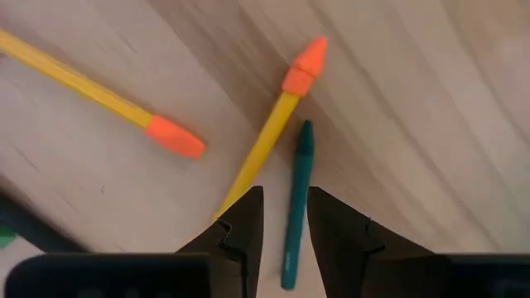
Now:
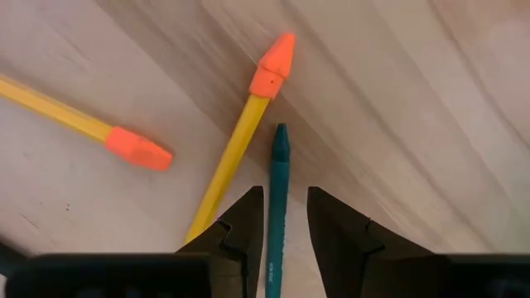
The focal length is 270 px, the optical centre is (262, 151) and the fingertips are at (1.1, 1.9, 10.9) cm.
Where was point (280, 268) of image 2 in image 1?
[297, 257]
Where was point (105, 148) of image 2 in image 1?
[145, 135]
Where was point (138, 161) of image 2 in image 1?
[174, 148]
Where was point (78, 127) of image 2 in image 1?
[123, 113]
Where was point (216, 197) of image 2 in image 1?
[244, 186]
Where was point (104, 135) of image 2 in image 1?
[145, 122]
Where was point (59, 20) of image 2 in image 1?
[112, 16]
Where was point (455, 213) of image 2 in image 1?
[464, 211]
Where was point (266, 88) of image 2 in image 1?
[297, 86]
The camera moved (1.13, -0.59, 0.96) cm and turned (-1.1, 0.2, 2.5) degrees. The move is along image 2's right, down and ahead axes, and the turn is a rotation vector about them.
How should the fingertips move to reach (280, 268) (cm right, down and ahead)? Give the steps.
In image 1: (297, 257)
Lens distortion: small
With the camera's turn undone = (297, 257) rotated by (1.1, -0.2, -2.5) degrees = (300, 249)
Parallax in x = 300 - 280 = 20 px
Pixels from centre = 300 - 262 = 38 px
Depth = (focal length · move right - pixels from centre · move ahead) / parallax = (270 · 1.13 - 38 · 0.96) / 20 = (305.1 - 36.48) / 20 = 268.62 / 20 = 13.4 cm
Right of the camera = (x - centre x) · depth / focal length = (280 - 262) · 13.4 / 270 = 0.9 cm
Down from the camera = (y - centre y) · depth / focal length = (268 - 151) · 13.4 / 270 = 5.8 cm
From the fingertips = (right, down, depth) - fingertips = (0.9, 5.8, 13.4) - (1.1, 1.9, 10.9) = (-0.2, 3.9, 2.5) cm
Between the fingers? no
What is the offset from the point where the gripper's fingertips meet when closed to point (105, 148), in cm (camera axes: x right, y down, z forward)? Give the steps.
In image 1: (145, 135)
Lens distortion: small
With the camera's turn undone = (145, 135) rotated by (1.1, -0.2, -2.5) degrees = (143, 135)
Parallax in x = 143 - 105 = 38 px
Pixels from centre = 143 - 262 = -119 px
Depth = (focal length · move right - pixels from centre · move ahead) / parallax = (270 · 1.13 - (-119) · 0.96) / 38 = (305.1 - (-114.24)) / 38 = 419.34 / 38 = 11.0 cm
Right of the camera = (x - centre x) · depth / focal length = (105 - 262) · 11.0 / 270 = -6.4 cm
Down from the camera = (y - centre y) · depth / focal length = (148 - 151) · 11.0 / 270 = -0.1 cm
From the fingertips = (right, down, depth) - fingertips = (-6.4, -0.1, 11.0) - (1.1, 1.9, 10.9) = (-7.5, -2.0, 0.1) cm
Between the fingers? no
